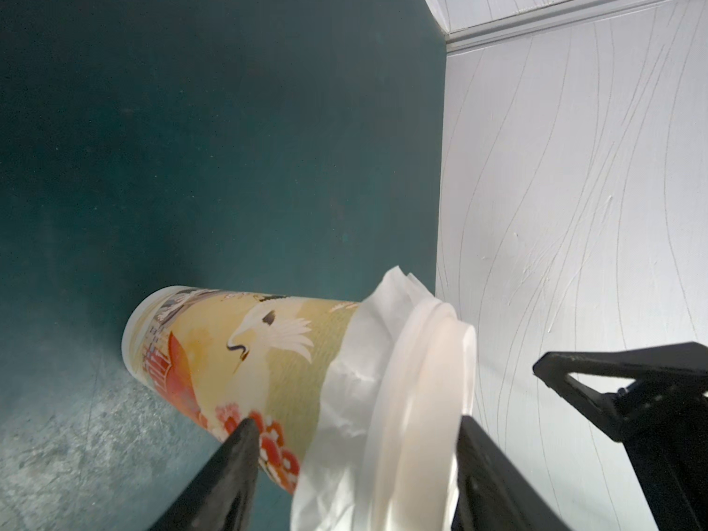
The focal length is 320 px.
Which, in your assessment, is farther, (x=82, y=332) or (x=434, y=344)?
(x=82, y=332)

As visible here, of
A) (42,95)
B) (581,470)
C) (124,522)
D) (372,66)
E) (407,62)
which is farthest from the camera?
(581,470)

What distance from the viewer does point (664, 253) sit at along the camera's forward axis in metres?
0.532

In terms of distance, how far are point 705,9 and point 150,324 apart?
0.857 meters

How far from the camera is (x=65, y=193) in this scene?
154 mm

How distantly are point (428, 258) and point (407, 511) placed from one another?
0.583 m

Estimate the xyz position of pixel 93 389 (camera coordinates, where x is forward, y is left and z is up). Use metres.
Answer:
(0.171, 0.140, -0.063)

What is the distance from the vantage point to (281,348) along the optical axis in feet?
0.377

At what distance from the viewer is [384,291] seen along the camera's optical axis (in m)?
0.106

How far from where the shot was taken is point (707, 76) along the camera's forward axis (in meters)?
0.499

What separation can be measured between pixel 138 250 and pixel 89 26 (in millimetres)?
107

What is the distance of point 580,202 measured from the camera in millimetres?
588

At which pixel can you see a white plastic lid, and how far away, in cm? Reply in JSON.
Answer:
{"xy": [425, 377], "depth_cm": 9.0}

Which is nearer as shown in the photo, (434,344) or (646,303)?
(434,344)

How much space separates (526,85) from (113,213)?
722 mm

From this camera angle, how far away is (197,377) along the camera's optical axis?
13.4 cm

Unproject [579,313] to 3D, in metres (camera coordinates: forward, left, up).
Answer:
(0.598, -0.431, -0.085)

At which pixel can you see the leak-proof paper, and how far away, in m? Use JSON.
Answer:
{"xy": [348, 377], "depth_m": 0.092}

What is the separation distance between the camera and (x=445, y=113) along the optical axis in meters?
0.696
